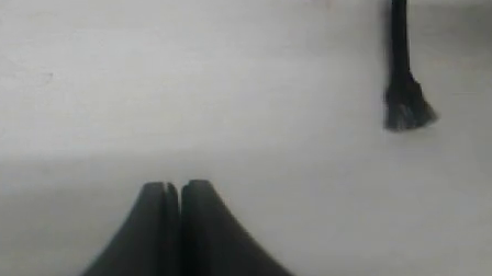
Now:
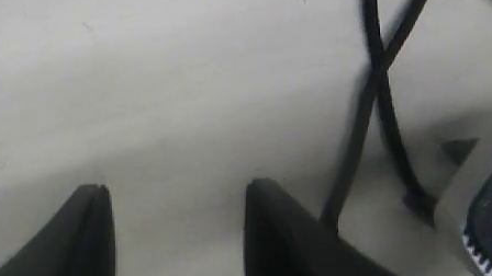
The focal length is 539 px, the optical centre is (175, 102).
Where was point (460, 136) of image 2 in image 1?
out of view
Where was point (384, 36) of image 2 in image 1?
out of view
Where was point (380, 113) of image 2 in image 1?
out of view
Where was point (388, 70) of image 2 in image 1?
out of view
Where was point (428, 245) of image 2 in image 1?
out of view
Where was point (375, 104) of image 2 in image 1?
out of view
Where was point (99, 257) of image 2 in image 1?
on the gripper
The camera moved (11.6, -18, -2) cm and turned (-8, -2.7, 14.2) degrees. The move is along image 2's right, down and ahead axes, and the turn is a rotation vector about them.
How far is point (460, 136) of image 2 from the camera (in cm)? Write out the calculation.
In image 1: out of view, so can't triangulate
Estimated depth ≈ 30.2 cm
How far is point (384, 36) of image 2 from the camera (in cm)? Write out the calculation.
In image 1: out of view, so can't triangulate
Estimated depth ≈ 29.5 cm
